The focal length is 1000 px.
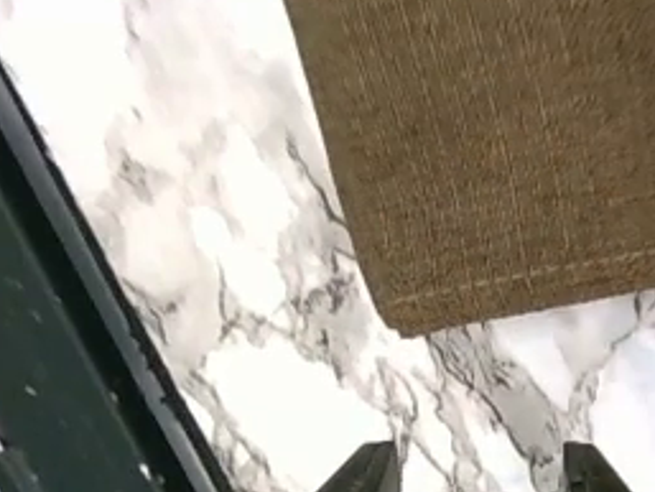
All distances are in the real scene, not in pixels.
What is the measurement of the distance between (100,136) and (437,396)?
0.308ft

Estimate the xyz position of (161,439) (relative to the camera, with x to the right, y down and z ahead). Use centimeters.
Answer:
(-4.2, 5.1, 26.9)

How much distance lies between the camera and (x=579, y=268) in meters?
0.179

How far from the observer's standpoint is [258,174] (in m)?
0.220

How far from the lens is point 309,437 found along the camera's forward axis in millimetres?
242

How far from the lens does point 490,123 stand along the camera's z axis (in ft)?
0.578

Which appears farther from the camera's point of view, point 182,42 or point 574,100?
point 182,42

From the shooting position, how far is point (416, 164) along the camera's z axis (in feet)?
0.603

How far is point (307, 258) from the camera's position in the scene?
0.222m

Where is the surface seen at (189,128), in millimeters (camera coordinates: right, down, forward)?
(-28, -24, 224)

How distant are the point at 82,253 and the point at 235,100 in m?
0.063

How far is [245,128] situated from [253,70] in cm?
1.3

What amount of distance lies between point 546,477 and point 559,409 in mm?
19

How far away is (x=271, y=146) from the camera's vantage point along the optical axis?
0.708 feet

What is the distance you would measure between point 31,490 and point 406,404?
12.8 centimetres

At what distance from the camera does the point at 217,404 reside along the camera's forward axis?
0.824ft

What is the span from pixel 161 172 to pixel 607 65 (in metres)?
0.107

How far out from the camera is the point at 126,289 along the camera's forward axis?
250mm

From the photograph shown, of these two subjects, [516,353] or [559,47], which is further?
[516,353]

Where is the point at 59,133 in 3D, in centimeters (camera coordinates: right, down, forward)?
(-5.8, -2.4, 24.2)
